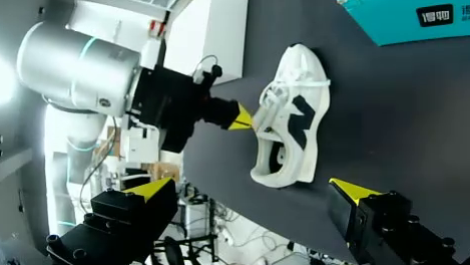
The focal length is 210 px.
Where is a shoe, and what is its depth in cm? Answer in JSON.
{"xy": [295, 101], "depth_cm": 38.4}
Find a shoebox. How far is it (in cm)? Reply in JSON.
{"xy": [402, 1], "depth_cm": 18.8}
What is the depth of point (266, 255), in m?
1.402
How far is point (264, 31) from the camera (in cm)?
58.5
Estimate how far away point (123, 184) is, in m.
3.588
